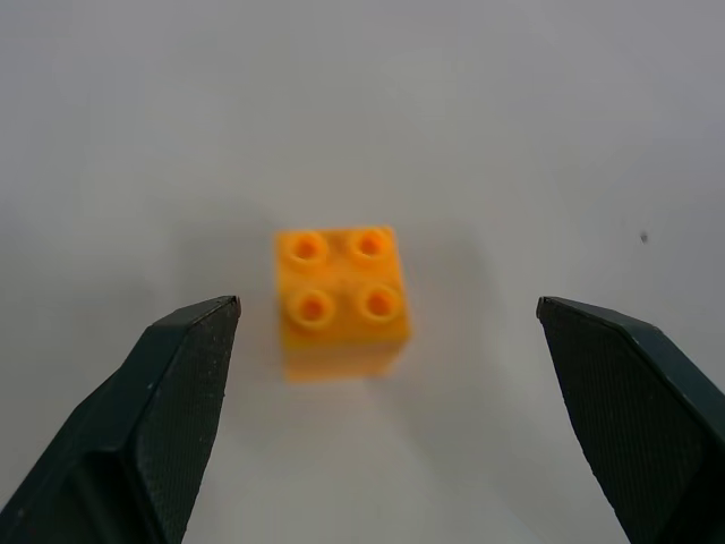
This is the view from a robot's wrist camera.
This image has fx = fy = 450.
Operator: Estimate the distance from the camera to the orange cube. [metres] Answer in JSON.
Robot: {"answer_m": 0.110}
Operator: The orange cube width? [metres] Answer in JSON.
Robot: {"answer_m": 0.031}
